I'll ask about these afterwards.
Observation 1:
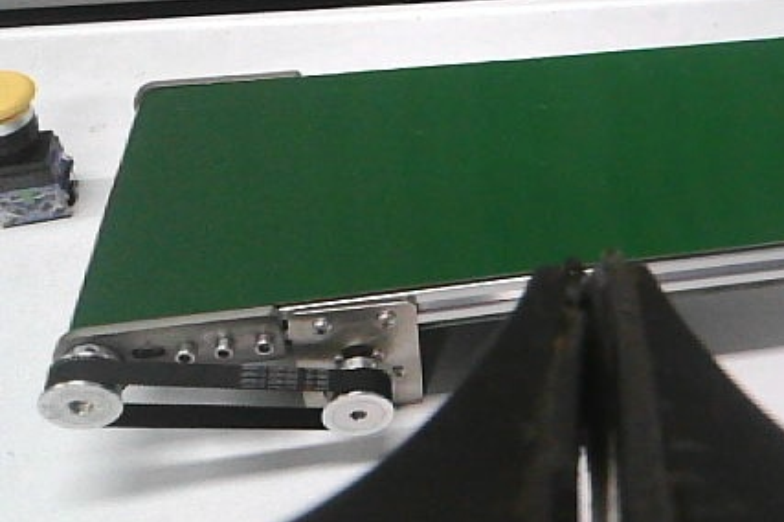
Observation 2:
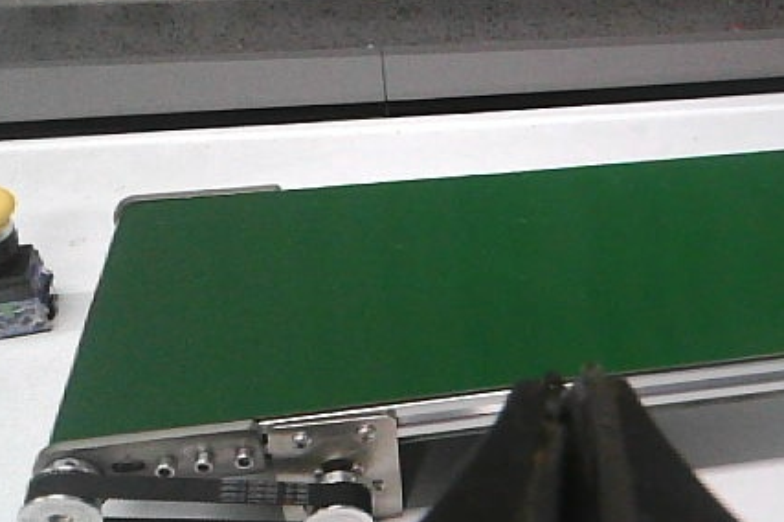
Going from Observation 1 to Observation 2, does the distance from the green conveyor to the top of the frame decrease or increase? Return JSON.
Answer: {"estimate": "increase"}
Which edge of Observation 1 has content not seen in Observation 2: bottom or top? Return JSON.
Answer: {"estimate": "bottom"}
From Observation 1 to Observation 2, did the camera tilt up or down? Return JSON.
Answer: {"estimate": "up"}
